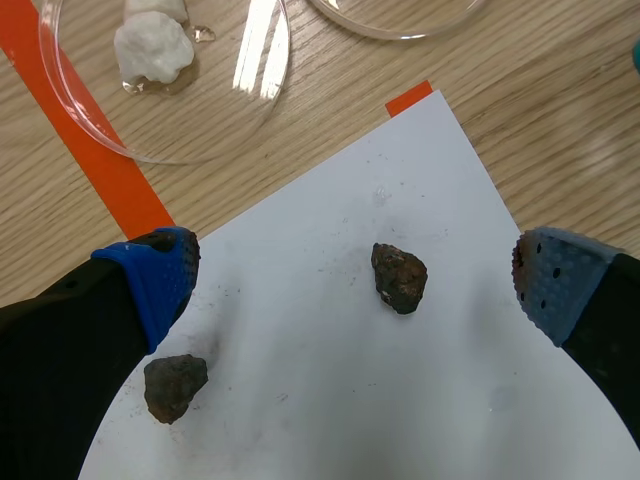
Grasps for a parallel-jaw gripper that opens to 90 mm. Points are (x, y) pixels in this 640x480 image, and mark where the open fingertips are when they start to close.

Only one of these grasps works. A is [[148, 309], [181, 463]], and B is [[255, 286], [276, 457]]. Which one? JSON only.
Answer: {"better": "A", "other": "misses"}

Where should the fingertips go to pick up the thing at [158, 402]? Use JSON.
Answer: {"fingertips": [[161, 299], [194, 468]]}

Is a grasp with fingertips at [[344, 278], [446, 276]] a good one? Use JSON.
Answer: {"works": true}

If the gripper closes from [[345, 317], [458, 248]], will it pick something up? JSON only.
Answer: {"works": true}

